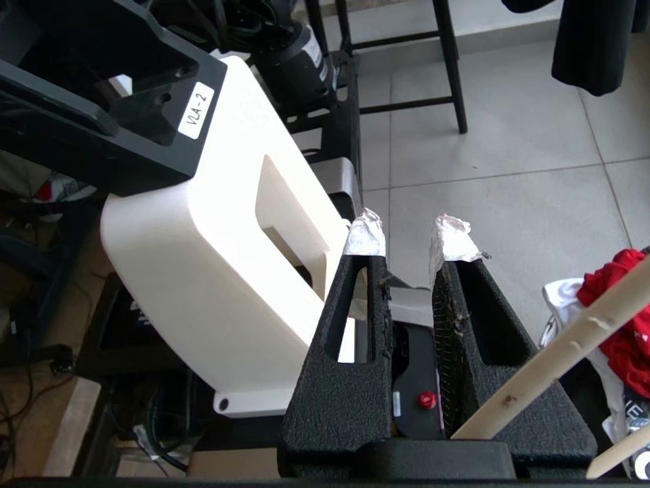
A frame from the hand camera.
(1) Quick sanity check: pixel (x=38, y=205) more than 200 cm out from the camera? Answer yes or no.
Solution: No
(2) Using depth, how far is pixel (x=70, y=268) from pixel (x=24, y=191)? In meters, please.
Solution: Approximately 0.367 m
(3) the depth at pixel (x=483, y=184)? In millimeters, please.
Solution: Approximately 1263 mm
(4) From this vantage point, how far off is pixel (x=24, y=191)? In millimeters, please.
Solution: Approximately 1618 mm
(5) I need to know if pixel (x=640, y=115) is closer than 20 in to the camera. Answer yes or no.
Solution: No
